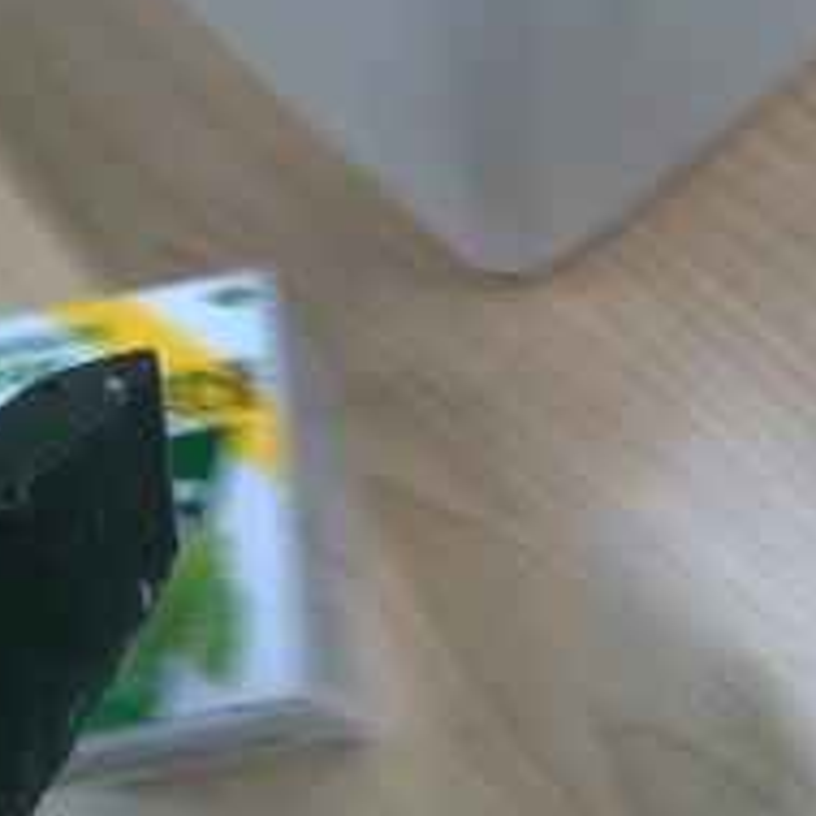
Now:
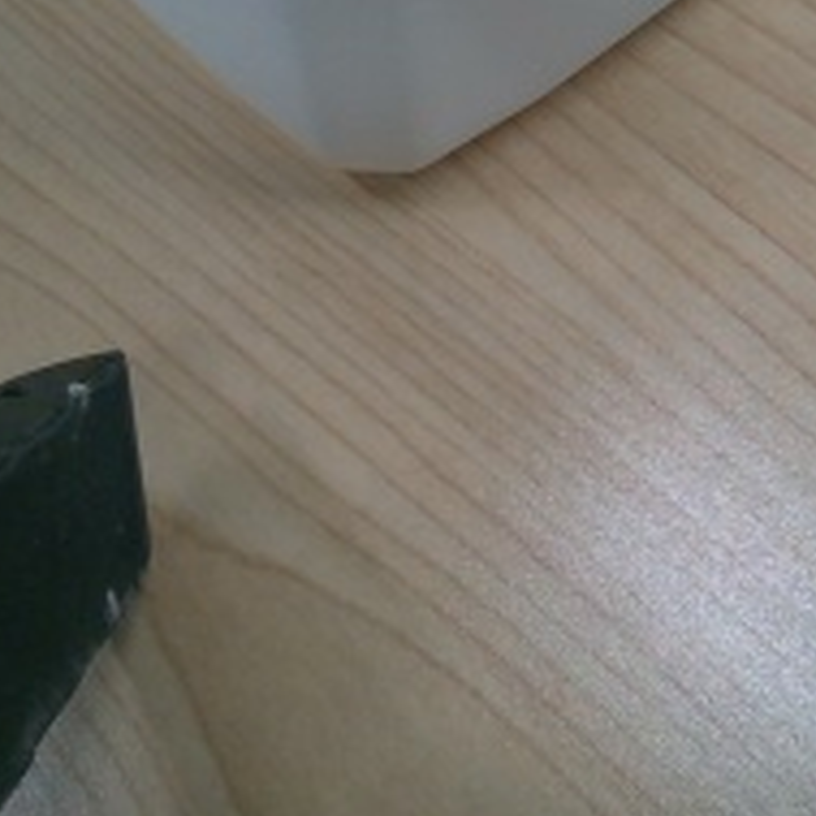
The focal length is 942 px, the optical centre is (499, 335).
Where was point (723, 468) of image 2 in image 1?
[729, 460]
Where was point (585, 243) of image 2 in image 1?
[643, 320]
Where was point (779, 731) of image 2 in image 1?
[760, 613]
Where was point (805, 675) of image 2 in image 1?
[776, 582]
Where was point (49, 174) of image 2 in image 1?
[302, 278]
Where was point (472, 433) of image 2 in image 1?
[575, 440]
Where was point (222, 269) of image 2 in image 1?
[416, 339]
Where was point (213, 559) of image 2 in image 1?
[423, 514]
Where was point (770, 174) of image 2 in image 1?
[764, 272]
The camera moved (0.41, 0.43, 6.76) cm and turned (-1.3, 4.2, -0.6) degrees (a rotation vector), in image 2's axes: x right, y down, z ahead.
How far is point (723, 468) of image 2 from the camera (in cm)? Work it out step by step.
In image 1: (729, 460)
Lens distortion: small
Corrected for the turn = (729, 460) rotated by (1.3, -4.2, 0.6) degrees = (655, 439)
Shift in x = 655 − 723 = -68 px
Pixels from centre = 655 − 499 = 156 px
Depth = (focal length × move right − pixels from centre × move ahead) / shift = (942 × 0.41 − 156 × 6.76) / (-68) = (386.22 − 1054.56) / (-68) = -668.34 / (-68) = 9.8 cm
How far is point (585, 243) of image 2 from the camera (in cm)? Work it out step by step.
In image 1: (643, 320)
Lens distortion: small
Corrected for the turn = (643, 320) rotated by (1.3, -4.2, 0.6) degrees = (573, 300)
Shift in y = 300 − 243 = 57 px
Pixels from centre = 300 − 335 = -35 px
Depth = (focal length × move down − pixels from centre × move ahead) / shift = (942 × 0.43 − (-35) × 6.76) / 57 = (405.06 − (-236.6)) / 57 = 641.66 / 57 = 11.3 cm
